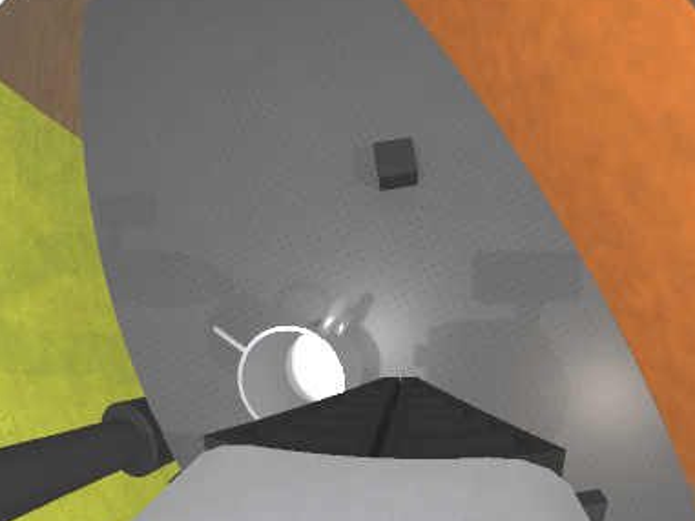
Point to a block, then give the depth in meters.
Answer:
(396, 164), 0.358 meters

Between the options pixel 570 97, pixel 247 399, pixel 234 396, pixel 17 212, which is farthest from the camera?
pixel 17 212

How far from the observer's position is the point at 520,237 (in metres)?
0.36

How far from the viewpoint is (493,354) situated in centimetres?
35.0

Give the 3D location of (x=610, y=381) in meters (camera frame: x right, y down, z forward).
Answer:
(0.266, 0.131, 0.324)

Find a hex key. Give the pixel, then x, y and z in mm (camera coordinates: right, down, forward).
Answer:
[228, 337], at (-124, 79, 386)

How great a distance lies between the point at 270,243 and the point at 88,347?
55.7 centimetres

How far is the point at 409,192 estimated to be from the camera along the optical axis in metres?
0.39

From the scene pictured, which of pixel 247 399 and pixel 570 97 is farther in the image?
pixel 570 97

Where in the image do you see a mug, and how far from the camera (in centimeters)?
(300, 363), 37.3 centimeters

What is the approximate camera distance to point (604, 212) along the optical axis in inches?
24.15

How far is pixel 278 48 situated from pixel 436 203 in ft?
0.96

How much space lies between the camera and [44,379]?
0.51m

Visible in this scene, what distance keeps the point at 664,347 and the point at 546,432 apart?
1.642ft

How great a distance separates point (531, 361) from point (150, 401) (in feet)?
1.37

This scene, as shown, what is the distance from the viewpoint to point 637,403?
31.3 cm

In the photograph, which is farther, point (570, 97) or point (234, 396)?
point (570, 97)

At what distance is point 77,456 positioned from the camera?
0.27 m

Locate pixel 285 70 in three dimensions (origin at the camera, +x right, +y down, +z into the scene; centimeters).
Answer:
(-8.5, -23.3, 44.2)

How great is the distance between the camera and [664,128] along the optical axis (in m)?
0.37
